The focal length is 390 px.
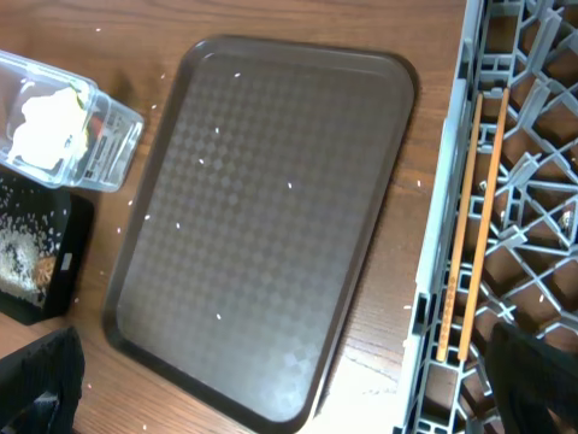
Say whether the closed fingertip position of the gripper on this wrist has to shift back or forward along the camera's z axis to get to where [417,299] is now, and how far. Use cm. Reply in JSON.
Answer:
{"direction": "forward", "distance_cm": 17.9}

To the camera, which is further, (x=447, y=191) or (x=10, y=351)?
(x=10, y=351)

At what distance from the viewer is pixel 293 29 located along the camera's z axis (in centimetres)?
46.0

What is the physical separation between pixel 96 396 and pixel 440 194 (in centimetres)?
48.3

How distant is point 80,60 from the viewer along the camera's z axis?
59.5 centimetres

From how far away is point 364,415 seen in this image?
37.4 centimetres

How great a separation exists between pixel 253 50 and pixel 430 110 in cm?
22.3

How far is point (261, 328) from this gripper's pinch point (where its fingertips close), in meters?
0.340

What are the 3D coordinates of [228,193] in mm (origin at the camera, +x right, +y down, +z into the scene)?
(-72, -28, 461)

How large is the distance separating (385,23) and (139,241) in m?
0.391

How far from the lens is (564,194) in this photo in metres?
0.326

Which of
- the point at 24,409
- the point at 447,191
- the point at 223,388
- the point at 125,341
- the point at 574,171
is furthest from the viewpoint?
the point at 125,341

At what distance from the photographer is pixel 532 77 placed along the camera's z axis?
348 mm

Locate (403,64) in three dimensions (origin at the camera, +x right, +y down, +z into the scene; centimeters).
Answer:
(11.9, -15.8, 40.5)

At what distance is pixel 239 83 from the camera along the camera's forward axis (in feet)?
1.559

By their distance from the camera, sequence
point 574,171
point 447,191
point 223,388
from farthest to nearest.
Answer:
1. point 223,388
2. point 574,171
3. point 447,191

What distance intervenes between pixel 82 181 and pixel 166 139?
0.113m

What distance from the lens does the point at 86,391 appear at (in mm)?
505

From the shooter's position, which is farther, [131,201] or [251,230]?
[131,201]

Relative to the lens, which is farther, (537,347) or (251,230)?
(251,230)

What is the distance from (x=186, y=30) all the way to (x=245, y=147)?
20.0cm

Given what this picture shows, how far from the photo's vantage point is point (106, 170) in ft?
1.619

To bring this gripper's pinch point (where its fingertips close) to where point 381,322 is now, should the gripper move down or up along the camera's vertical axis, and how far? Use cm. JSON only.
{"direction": "down", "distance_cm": 6.8}

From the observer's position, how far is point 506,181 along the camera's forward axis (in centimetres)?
33.8

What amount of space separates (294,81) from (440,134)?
17.3 centimetres

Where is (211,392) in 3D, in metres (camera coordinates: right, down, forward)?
(-0.086, 0.195, 0.435)

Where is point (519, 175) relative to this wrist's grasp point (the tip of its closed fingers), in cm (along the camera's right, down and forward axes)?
(18.8, -6.8, 22.1)
